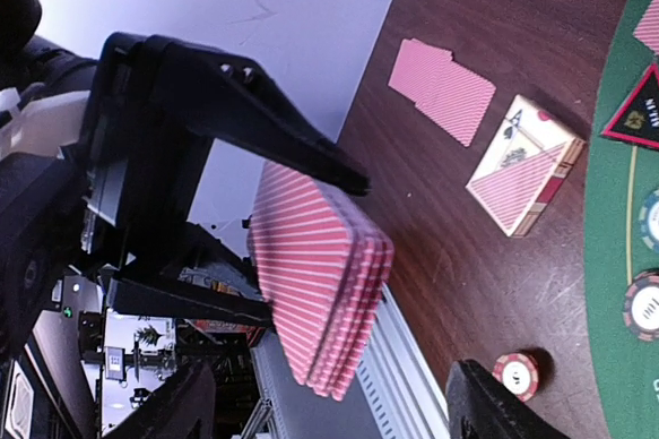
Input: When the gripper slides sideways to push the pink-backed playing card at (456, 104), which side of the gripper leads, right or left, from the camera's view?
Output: right
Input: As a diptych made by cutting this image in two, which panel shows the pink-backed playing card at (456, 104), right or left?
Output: right
